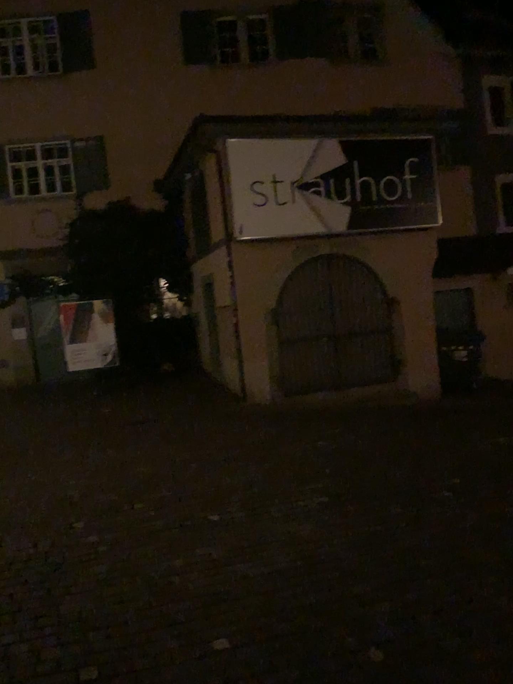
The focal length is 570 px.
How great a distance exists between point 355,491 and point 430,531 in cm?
97

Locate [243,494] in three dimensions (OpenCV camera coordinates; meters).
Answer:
(-0.10, 1.38, 4.89)

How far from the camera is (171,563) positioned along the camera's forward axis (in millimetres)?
3586

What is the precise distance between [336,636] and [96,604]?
4.33ft

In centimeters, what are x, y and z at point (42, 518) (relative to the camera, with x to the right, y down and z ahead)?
(-166, 143, 442)

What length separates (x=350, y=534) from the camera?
398 centimetres

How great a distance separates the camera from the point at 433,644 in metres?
2.65

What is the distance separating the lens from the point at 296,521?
4.26 m

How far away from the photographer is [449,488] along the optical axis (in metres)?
4.90

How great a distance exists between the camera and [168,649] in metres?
2.67

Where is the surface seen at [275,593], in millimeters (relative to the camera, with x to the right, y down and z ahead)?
(111, 1447, 3172)

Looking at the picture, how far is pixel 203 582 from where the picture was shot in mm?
3324

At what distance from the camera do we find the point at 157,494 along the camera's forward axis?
494cm

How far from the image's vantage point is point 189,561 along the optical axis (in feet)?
11.9
